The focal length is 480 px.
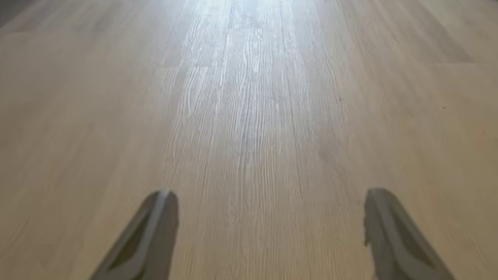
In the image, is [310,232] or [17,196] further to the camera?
[17,196]

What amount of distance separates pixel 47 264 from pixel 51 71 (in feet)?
2.41

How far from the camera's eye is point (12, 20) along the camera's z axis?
1.71 m

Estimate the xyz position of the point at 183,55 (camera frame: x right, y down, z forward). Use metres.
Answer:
(-0.191, -0.245, 1.407)

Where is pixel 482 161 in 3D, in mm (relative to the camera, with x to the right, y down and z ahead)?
(465, 43, 920)

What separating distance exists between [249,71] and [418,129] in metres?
0.49

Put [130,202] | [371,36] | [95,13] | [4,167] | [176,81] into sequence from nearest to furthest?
[130,202], [4,167], [176,81], [371,36], [95,13]

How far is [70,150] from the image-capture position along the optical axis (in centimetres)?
103.0

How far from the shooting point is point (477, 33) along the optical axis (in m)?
1.46

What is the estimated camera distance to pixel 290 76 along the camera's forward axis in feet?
4.12

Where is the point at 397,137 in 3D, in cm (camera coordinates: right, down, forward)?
(31.8, -0.6, 100.5)

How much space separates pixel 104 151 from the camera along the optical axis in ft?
3.33

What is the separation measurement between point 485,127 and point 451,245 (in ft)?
1.30

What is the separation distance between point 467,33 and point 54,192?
126.0 cm

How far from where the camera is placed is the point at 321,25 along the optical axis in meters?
1.56

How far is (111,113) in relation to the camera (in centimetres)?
114.6

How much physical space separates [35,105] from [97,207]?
456 millimetres

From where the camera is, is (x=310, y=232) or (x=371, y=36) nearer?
(x=310, y=232)

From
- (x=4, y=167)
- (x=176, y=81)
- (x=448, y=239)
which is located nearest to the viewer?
(x=448, y=239)

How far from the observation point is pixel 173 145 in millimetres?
1019

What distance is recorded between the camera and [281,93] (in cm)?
118.6

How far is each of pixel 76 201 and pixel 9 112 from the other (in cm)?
42.6

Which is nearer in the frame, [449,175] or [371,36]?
[449,175]
